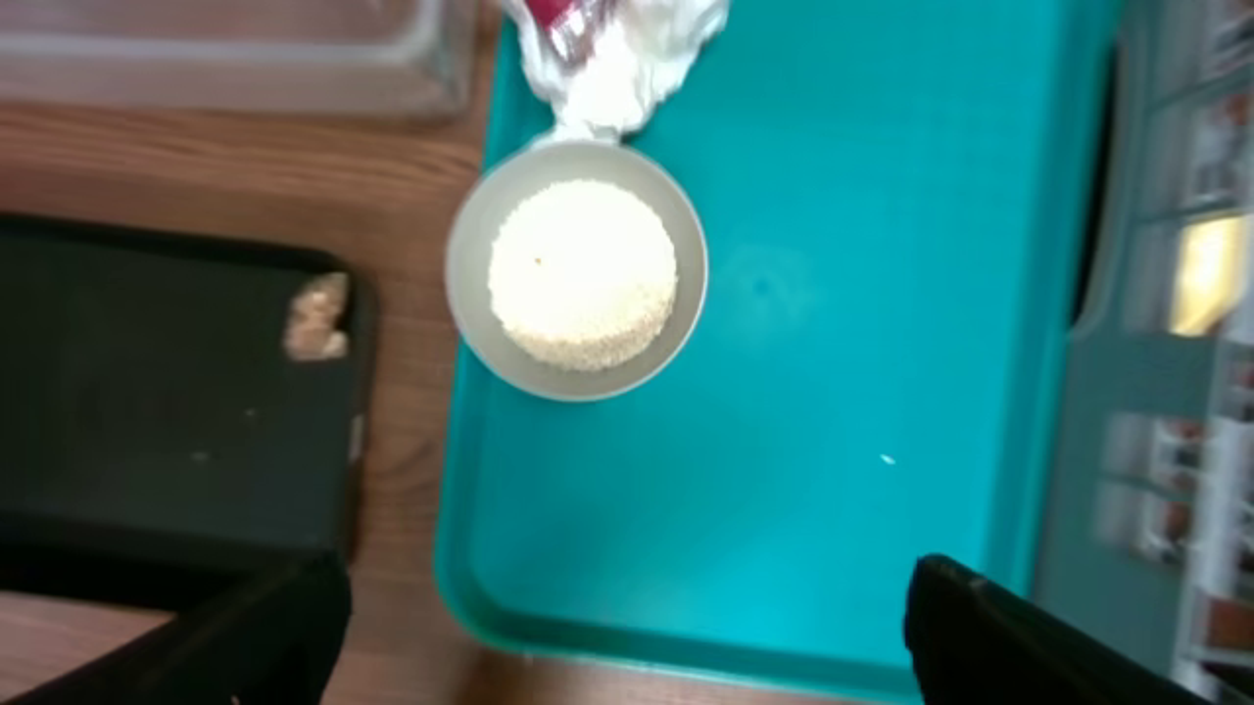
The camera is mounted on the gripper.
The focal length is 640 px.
Teleop here, how wide is the bowl at (559,163) so I can set the jaws in mm?
Answer: ~121 mm.
Tell me the distance from the viewpoint to the bowl at (559,163). Give it in mm.
Answer: ~308 mm.
